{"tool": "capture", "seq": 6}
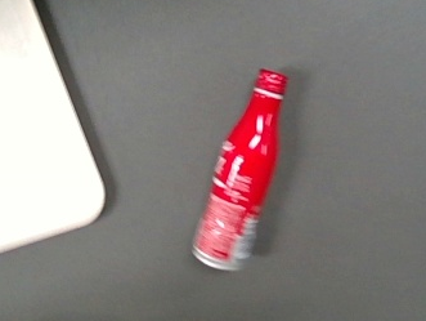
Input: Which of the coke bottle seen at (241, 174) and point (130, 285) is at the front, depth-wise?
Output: The coke bottle seen at (241, 174)
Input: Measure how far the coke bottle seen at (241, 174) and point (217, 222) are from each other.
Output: About 0.049 metres
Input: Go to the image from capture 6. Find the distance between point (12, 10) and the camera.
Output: About 0.484 metres
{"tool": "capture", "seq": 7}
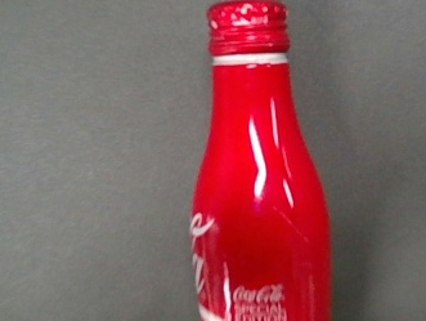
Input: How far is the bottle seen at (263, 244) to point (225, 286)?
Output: About 0.019 metres
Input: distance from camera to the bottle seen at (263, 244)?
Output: About 0.151 metres
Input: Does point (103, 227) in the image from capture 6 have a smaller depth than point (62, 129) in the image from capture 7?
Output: No
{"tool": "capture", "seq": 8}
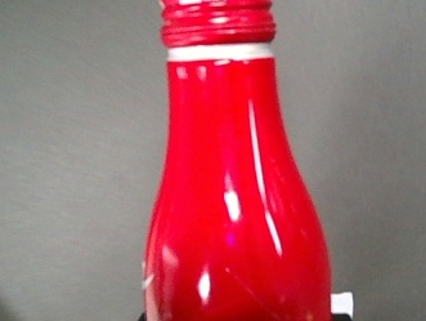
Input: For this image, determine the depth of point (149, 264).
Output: About 0.118 metres
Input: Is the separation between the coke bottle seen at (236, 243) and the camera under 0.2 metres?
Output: Yes
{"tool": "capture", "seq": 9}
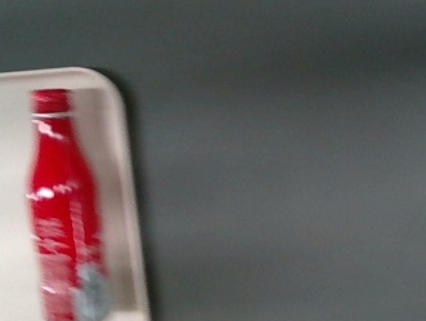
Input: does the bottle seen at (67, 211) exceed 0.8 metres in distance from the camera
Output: No
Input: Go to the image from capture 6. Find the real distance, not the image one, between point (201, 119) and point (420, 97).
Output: About 0.205 metres
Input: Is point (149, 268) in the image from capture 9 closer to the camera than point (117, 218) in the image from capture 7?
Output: No
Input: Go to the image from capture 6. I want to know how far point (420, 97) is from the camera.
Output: About 0.439 metres
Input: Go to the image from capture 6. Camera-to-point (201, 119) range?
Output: About 0.476 metres
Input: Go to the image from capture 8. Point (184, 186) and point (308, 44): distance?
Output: About 0.129 metres
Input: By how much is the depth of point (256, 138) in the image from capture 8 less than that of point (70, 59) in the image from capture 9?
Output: 0.303 metres
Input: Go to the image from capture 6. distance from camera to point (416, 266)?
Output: About 0.465 metres
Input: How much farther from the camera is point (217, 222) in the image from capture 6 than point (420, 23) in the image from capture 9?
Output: 0.085 metres
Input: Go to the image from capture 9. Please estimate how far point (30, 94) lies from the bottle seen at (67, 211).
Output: About 0.106 metres
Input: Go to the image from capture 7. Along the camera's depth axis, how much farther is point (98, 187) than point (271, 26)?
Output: About 0.054 metres
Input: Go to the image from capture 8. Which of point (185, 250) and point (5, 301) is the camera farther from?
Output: Point (5, 301)
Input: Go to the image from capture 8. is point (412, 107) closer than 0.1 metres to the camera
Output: No
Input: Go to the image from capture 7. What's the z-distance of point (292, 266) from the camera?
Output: About 0.152 metres
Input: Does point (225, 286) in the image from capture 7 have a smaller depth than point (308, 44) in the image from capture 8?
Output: Yes
